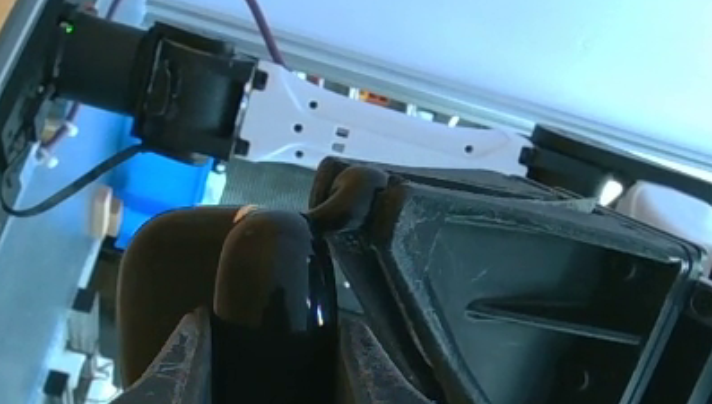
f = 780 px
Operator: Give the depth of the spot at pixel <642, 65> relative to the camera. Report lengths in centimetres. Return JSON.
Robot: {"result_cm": 90.7}
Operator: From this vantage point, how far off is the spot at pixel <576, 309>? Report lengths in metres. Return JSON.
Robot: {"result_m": 0.187}
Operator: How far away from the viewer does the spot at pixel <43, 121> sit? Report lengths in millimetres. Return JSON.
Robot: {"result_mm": 533}
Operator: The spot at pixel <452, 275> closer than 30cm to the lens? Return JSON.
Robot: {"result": true}
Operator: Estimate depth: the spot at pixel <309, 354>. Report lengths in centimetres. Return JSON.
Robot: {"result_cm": 13.4}
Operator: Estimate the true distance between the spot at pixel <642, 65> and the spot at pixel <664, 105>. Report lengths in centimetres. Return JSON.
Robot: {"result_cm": 7.4}
